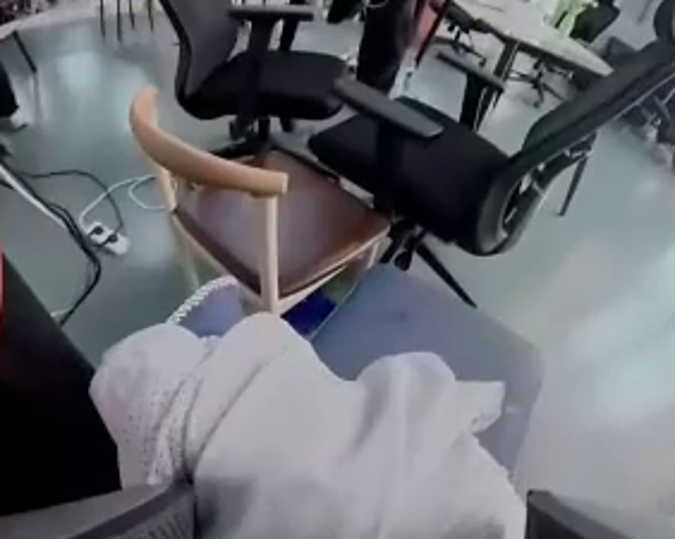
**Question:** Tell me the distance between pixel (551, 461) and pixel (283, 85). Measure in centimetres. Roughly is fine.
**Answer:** 154 centimetres

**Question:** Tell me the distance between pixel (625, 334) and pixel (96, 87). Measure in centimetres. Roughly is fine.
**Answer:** 345 centimetres

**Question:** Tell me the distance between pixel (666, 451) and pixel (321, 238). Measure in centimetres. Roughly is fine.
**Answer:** 159 centimetres

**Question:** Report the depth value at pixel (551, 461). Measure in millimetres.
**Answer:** 978 millimetres

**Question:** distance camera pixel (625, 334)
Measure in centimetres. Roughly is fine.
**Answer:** 139 centimetres

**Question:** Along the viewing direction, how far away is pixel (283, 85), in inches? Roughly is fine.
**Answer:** 46 inches

